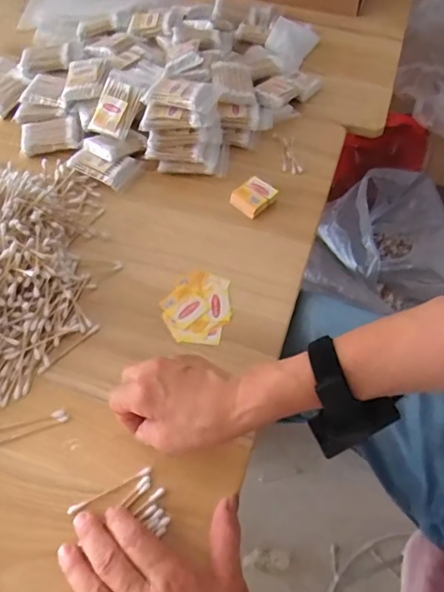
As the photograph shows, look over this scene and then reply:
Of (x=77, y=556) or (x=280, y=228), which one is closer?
(x=77, y=556)

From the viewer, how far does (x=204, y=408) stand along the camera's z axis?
384 mm

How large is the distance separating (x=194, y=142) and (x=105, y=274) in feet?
0.668

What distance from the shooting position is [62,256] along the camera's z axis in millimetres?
547

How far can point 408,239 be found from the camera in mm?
1063

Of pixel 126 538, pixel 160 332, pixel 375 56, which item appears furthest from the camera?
pixel 375 56

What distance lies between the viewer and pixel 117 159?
2.079 feet

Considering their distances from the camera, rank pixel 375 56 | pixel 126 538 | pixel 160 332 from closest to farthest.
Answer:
pixel 126 538
pixel 160 332
pixel 375 56

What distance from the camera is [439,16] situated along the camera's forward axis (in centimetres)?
99.0

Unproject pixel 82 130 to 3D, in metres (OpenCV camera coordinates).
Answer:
(-0.192, -0.228, 0.676)

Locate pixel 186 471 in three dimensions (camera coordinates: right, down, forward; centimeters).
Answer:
(-3.0, 14.8, 44.2)

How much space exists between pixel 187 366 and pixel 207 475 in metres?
0.099

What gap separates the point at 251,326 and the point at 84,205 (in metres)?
0.256

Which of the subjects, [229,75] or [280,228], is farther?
[229,75]

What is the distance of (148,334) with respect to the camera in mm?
520

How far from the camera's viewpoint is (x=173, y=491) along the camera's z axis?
1.431 feet

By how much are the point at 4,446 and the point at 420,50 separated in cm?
105.8

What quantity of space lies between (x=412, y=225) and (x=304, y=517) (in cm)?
60.6

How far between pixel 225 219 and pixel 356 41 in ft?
1.588

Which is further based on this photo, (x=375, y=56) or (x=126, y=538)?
(x=375, y=56)

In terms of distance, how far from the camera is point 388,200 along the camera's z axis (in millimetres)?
1001

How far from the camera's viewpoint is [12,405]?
0.482m

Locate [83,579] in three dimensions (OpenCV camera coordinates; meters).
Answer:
(-0.099, 0.202, 0.384)
